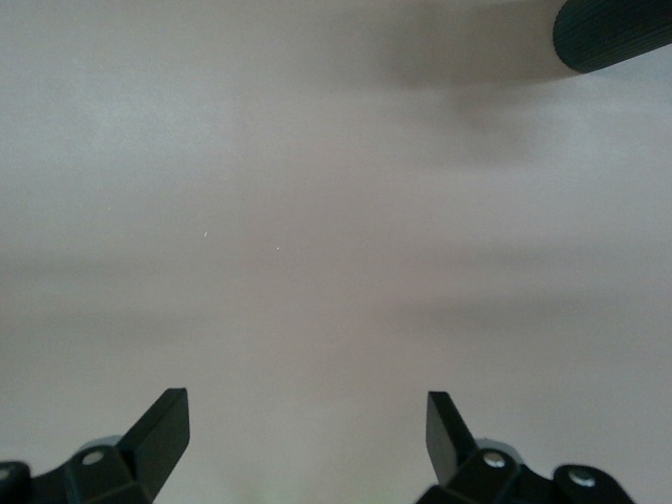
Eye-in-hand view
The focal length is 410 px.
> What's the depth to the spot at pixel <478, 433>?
I'd say 61.6 centimetres.
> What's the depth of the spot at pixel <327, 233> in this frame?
That's 54.9 centimetres.
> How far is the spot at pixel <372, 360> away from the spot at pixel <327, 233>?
Around 19.7 centimetres.
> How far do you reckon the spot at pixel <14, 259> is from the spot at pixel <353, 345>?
It's about 48.1 centimetres.
